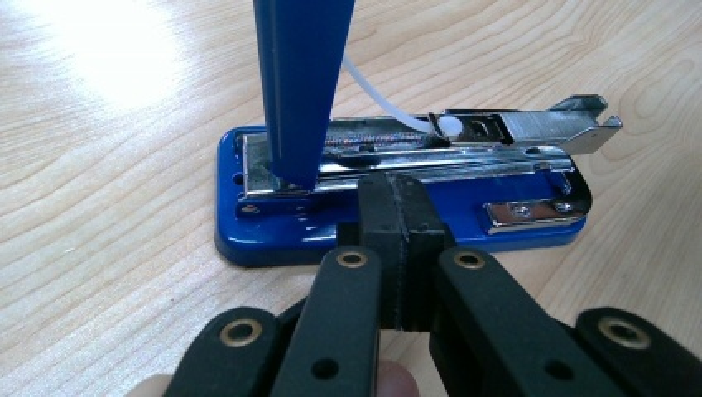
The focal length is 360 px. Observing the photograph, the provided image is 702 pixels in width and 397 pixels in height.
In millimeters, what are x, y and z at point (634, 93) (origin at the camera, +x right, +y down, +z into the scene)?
(166, -62, 208)

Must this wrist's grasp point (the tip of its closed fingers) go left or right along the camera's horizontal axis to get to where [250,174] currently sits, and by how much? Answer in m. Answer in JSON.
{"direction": "left", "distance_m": 0.039}

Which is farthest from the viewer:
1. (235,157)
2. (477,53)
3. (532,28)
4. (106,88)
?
(532,28)

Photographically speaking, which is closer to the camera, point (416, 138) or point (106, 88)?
point (416, 138)

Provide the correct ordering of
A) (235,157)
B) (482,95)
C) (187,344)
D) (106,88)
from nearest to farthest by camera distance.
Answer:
(187,344) < (235,157) < (106,88) < (482,95)

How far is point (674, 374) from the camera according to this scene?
37mm

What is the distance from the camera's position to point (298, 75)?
67 mm

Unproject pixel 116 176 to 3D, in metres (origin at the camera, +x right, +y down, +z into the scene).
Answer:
(-0.078, -0.008, 0.119)

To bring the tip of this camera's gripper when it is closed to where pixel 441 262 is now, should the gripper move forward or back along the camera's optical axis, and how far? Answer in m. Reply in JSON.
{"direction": "back", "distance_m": 0.059}

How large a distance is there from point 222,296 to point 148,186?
0.047 m

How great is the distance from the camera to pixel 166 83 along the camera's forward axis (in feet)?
0.479

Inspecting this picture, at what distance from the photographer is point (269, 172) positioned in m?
0.107

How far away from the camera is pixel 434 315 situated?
62 mm

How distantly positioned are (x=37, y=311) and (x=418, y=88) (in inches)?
6.41

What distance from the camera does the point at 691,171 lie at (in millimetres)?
176

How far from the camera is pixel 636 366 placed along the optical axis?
0.124 ft

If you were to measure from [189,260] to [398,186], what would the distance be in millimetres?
68

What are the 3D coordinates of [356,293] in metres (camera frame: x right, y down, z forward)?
(0.001, 0.013, 0.048)

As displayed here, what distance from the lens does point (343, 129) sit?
10.7 cm

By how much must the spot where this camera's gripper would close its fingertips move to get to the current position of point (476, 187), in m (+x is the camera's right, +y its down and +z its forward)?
(0.034, -0.011, 0.012)

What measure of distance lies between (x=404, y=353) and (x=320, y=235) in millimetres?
42

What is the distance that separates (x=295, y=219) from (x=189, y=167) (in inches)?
1.82

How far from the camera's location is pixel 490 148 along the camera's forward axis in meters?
0.118

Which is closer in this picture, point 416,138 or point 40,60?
point 416,138

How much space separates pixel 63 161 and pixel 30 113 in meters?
0.027

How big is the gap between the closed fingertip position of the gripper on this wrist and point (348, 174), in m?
0.019

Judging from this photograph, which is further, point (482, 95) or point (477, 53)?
point (477, 53)
